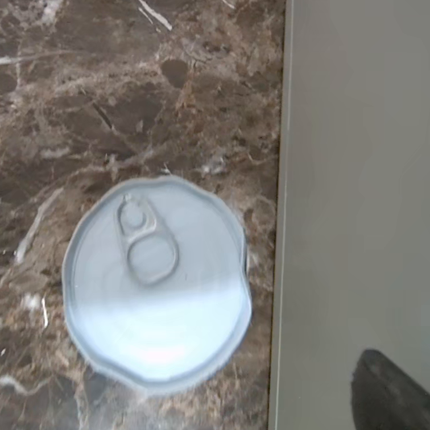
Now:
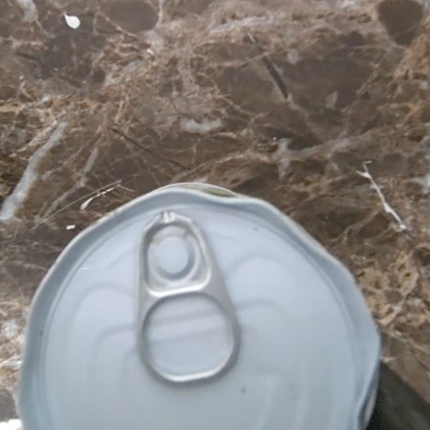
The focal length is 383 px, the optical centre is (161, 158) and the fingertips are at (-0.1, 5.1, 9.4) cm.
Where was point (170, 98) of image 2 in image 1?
[31, 136]
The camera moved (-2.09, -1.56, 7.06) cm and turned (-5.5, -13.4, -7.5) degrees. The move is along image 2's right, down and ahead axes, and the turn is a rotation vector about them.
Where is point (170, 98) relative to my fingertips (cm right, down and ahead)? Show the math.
In image 1: (31, 136)
Lens distortion: small
Without the rotation = (31, 136) rotated by (5.5, 13.4, 7.5) degrees = (130, 90)
Shift in x = 130 - 170 = -40 px
Pixels from centre = 130 - 161 = -31 px
Depth = (focal length × move right - pixels from centre × move ahead) / shift = (383 × (-2.09) - (-31) × 7.06) / (-40) = (-800.47 - (-218.86)) / (-40) = -581.61 / (-40) = 14.5 cm
Right of the camera ≈ 0.4 cm
Down from the camera ≈ -2.1 cm
Offset = (right, down, depth) - fingertips = (0.4, -2.1, 14.5) - (-0.1, 5.1, 9.4) = (0.5, -7.2, 5.1) cm
Between the fingers? no
